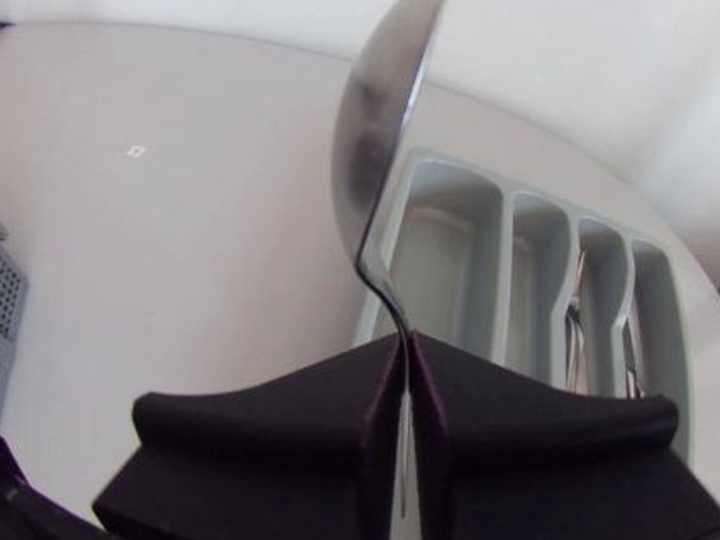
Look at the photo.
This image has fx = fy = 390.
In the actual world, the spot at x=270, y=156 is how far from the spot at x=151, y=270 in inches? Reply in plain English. The spot at x=151, y=270 lies at a distance from the spot at x=270, y=156 of about 6 in.
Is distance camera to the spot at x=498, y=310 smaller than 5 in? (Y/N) N
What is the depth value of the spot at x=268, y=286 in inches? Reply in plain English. From the look of it, the spot at x=268, y=286 is 11 in from the camera.
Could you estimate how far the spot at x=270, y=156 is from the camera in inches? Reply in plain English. The spot at x=270, y=156 is at a depth of 14 in.
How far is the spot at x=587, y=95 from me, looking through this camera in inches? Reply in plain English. The camera is separated from the spot at x=587, y=95 by 17 in.
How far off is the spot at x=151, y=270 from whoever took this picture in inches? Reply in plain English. The distance from the camera to the spot at x=151, y=270 is 11 in.
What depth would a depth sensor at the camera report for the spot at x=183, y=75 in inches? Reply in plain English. Relative to the camera, the spot at x=183, y=75 sits at a depth of 16 in.
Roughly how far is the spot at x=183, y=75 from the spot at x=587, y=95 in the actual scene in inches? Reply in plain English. The spot at x=183, y=75 and the spot at x=587, y=95 sit about 22 in from each other.
